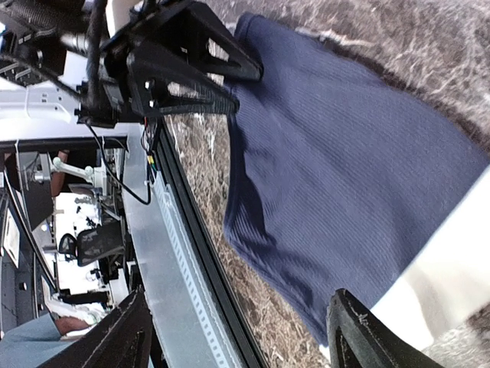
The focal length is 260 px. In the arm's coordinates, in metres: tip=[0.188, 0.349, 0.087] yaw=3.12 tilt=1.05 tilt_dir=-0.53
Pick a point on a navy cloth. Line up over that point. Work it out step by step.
Navy cloth: pixel (349, 170)
Where the gripper would land: (347, 275)
Offset right in the image ≈ 0.001 m
Offset up in the image ≈ 0.058 m
Image right, in the arm's axes = (cos(yaw), sin(yaw)) = (cos(3.12), sin(3.12)) = (-1.000, 0.022)
Image up, in the arm's axes = (-sin(yaw), cos(yaw)) = (-0.022, -1.000)
Move = offset right · image right + offset up · image up = 0.001 · (-1.000, 0.022) + 0.058 · (-0.022, -1.000) = (-0.002, -0.058) m
New position = tip + move = (0.188, 0.349) + (-0.002, -0.058) = (0.186, 0.291) m
Length of the move = √((-0.002)² + (-0.058)²) = 0.058 m
Lined up to begin with (within 0.02 m)? 0.058 ≥ 0.02, so no
